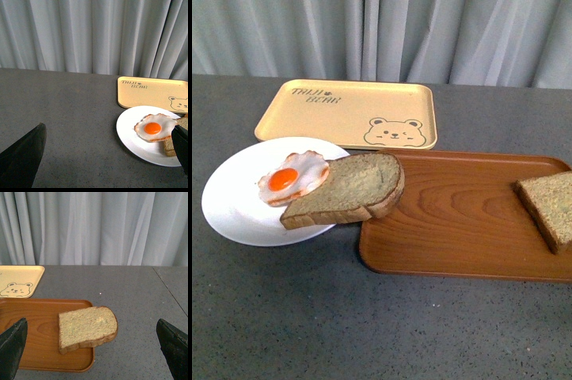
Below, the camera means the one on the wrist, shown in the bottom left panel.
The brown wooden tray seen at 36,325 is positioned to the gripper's left.
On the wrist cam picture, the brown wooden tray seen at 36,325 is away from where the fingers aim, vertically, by 23 centimetres down.
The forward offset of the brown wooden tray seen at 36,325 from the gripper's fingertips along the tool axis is 24 centimetres.
